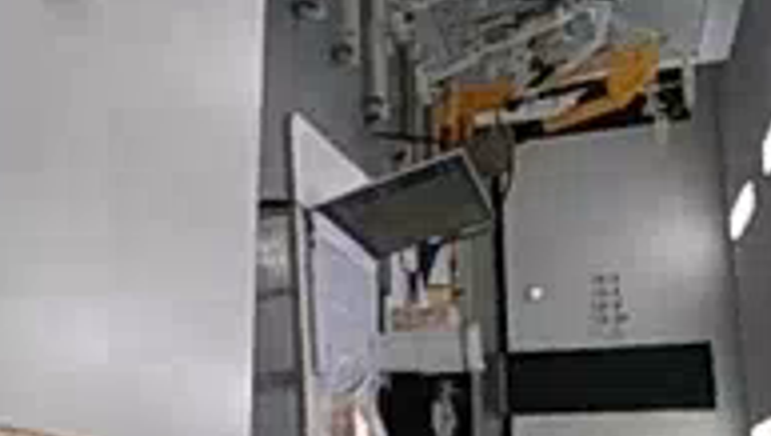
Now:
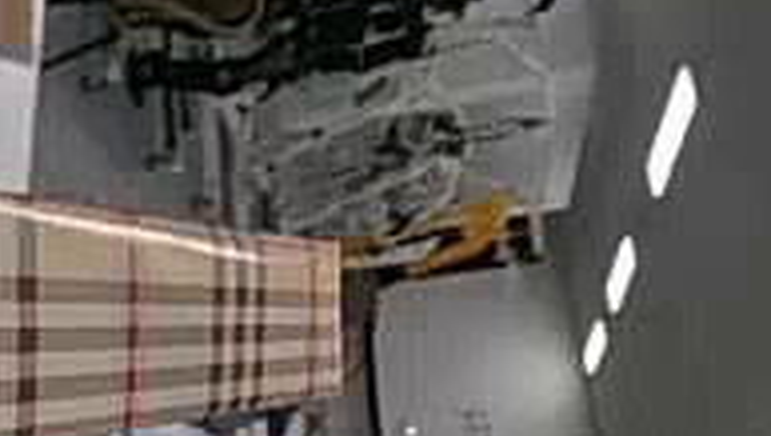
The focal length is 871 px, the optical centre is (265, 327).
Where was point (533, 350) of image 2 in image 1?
[674, 213]
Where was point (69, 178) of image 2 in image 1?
hidden
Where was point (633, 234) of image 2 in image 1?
out of view
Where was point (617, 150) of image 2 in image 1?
out of view
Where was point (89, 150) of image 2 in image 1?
out of view
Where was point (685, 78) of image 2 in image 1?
out of view
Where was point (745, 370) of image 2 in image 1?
out of view
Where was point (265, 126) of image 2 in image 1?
out of view
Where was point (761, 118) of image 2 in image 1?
out of view
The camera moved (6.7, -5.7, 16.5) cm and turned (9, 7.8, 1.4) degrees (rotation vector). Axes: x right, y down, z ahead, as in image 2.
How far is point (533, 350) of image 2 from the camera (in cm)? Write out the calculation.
Match in image 1: (674, 213)
Lens distortion: small
With the camera's turn undone = (674, 213) rotated by (-9, -7.8, -1.4) degrees = (533, 345)
Parallax in y = 345 − 350 = -5 px, too small to triangulate
Depth ≈ 1061.6 cm
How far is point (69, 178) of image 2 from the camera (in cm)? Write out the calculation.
Match in image 1: hidden, so can't triangulate
Depth ≈ 293.0 cm
